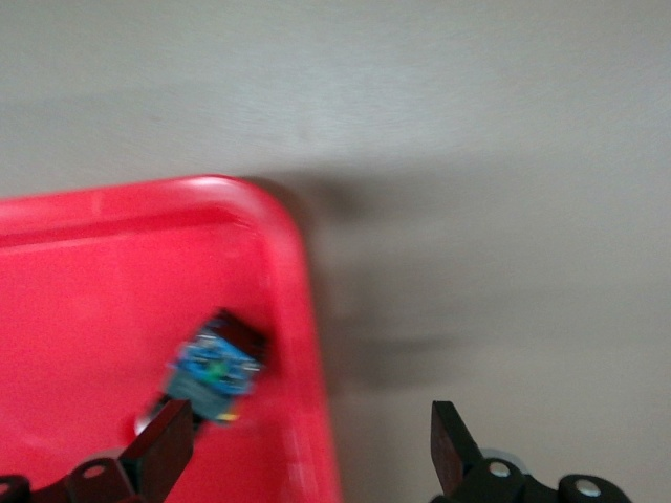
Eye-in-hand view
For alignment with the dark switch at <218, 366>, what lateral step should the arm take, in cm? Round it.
left by 5 centimetres
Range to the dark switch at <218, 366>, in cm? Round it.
about 19 centimetres
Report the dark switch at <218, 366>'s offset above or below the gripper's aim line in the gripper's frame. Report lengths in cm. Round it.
up by 1 centimetre
